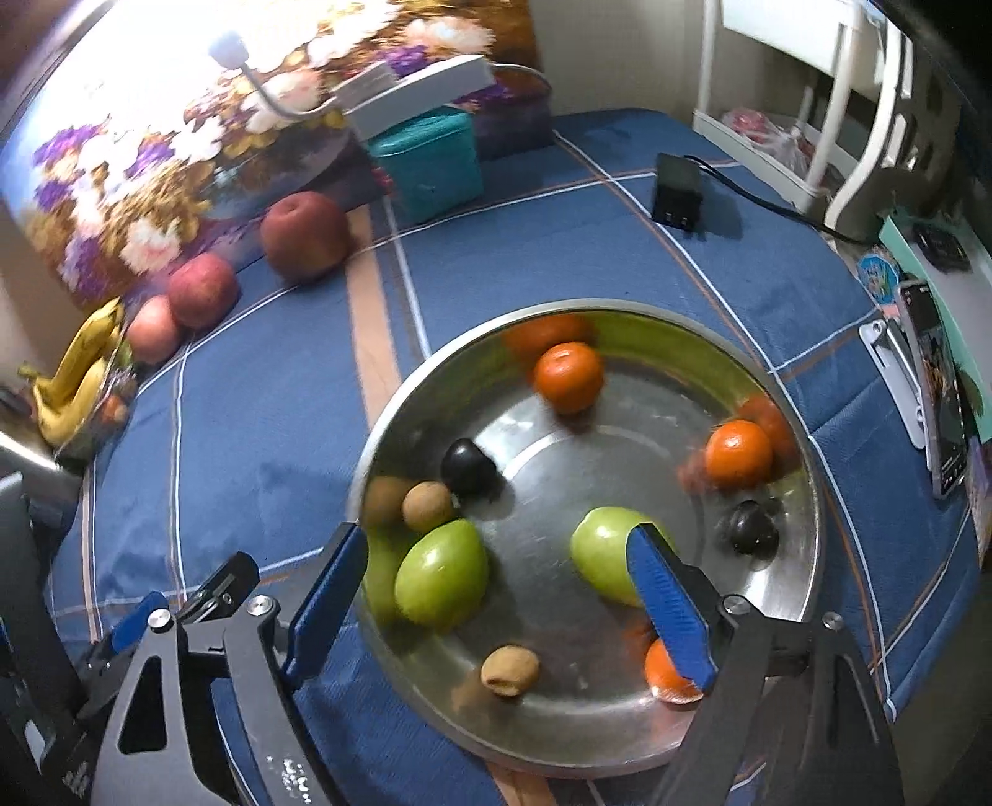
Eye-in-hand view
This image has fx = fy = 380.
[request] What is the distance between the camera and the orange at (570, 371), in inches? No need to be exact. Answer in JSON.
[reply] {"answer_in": 7}
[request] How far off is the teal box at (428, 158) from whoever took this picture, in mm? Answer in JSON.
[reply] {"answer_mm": 237}
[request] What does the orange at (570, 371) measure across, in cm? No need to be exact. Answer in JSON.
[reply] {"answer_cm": 3}
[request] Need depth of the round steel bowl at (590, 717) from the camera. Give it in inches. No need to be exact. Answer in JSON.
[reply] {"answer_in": 5}
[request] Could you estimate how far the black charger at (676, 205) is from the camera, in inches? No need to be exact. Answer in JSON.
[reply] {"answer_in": 9}
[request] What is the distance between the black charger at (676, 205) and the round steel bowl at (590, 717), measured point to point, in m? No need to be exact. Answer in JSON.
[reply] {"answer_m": 0.34}
